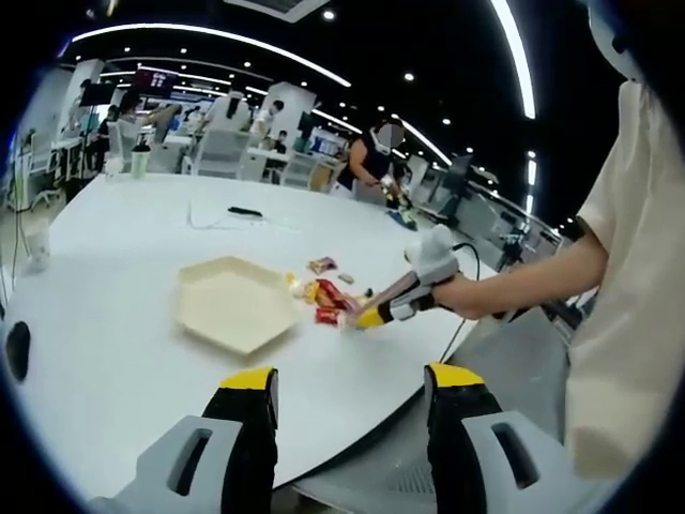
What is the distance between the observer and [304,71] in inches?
152.03

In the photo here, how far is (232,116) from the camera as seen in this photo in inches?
64.69

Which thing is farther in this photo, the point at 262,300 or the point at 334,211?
the point at 334,211

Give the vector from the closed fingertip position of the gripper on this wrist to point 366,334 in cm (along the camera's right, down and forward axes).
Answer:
(3.9, 8.2, 28.2)

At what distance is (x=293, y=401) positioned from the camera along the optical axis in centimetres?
23.8

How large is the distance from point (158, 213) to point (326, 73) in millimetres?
4366

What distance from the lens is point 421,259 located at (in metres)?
0.309

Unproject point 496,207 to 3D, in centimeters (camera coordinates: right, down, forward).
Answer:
(360.5, -134.8, 452.5)

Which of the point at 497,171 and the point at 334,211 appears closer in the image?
the point at 334,211

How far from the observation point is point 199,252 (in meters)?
0.415

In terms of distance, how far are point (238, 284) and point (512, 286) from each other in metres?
0.447

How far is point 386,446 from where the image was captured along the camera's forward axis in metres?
0.216

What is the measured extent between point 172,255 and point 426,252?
1.544ft

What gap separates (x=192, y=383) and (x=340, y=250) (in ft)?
1.892

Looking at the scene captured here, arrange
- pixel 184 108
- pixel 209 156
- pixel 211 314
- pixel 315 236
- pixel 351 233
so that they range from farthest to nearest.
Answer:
pixel 184 108 → pixel 209 156 → pixel 351 233 → pixel 315 236 → pixel 211 314

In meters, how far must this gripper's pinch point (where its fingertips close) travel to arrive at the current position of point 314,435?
0.172

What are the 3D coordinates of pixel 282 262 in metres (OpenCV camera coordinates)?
(-0.151, 0.000, 0.516)

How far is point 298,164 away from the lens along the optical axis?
294.0 centimetres

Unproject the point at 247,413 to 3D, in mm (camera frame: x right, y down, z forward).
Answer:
(-37, 56, 65)

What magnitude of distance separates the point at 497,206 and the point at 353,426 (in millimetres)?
5822

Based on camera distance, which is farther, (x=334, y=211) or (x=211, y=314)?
(x=334, y=211)

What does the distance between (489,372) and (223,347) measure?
41.3 centimetres

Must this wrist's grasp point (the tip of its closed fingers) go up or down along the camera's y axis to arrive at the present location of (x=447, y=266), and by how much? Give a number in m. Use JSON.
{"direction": "up", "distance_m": 0.046}

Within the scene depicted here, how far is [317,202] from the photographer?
1.157 metres

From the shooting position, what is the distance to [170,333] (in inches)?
9.12

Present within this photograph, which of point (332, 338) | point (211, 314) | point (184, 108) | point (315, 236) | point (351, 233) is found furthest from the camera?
point (184, 108)

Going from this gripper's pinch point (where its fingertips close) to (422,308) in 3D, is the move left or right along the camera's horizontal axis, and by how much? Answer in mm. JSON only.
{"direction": "right", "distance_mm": 115}
